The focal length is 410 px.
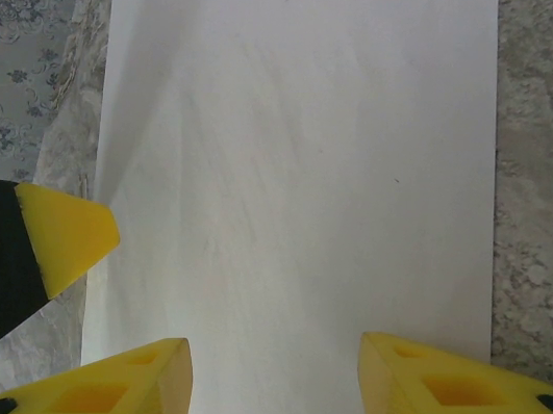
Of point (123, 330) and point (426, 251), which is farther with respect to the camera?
point (123, 330)

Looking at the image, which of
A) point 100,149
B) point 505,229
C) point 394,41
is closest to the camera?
point 505,229

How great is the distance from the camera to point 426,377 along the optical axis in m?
0.071

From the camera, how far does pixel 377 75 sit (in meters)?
0.106

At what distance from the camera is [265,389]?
0.126 meters

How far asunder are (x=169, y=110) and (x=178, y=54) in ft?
0.082

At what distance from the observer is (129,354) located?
0.082m

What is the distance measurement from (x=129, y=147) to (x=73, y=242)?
86 mm

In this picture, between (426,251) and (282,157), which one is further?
(282,157)

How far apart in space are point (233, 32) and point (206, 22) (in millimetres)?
21

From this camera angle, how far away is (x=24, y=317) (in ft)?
0.368

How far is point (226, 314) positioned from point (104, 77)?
169 millimetres

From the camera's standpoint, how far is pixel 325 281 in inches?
4.46

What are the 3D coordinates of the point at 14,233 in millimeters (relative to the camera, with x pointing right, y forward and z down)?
(-75, 114, 8)

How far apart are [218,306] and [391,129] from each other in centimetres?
8.5

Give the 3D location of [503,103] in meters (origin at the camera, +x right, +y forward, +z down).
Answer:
(0.047, 0.084, -0.022)

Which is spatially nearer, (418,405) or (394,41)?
(418,405)

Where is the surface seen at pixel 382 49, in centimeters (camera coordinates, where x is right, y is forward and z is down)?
(2.8, 10.6, -4.1)

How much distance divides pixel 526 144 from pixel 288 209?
6.5 cm

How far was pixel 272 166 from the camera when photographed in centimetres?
13.2

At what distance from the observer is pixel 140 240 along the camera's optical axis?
18.9 centimetres

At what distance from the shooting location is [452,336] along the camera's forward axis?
3.48 inches

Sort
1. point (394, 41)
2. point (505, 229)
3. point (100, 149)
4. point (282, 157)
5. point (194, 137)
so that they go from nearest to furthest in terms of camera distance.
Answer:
point (505, 229) → point (394, 41) → point (282, 157) → point (194, 137) → point (100, 149)
